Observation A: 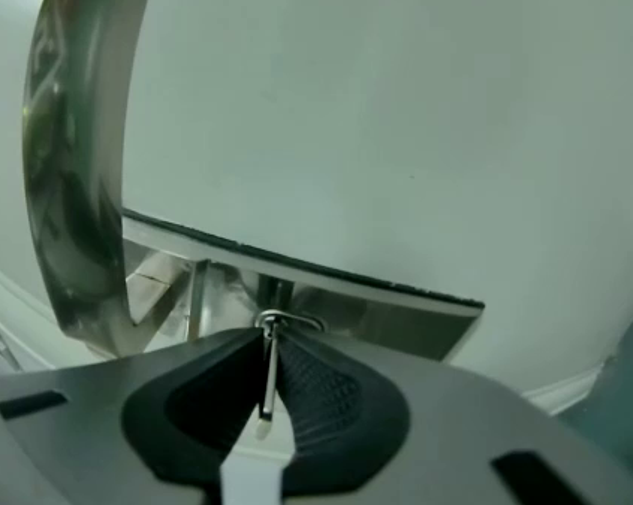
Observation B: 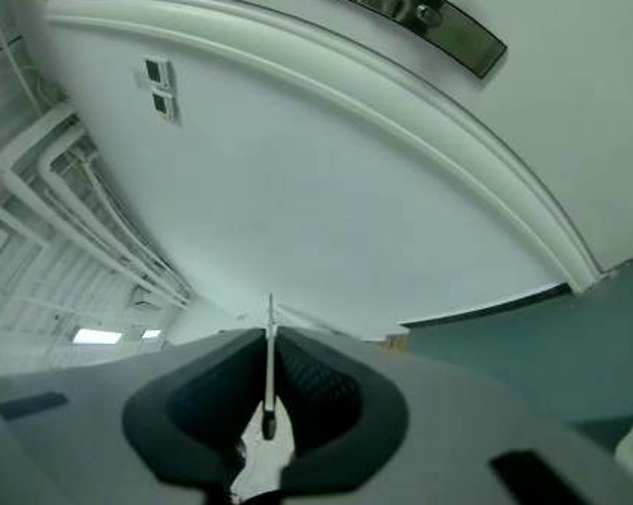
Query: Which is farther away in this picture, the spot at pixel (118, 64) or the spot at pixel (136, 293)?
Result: The spot at pixel (136, 293)
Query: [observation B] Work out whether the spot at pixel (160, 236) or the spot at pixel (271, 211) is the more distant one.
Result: The spot at pixel (160, 236)
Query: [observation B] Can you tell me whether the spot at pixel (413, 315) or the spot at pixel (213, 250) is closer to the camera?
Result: The spot at pixel (413, 315)
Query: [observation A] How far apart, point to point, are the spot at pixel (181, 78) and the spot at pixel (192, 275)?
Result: Approx. 3.7 in
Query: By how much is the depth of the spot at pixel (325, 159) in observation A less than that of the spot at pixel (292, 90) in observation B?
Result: 11.8 in
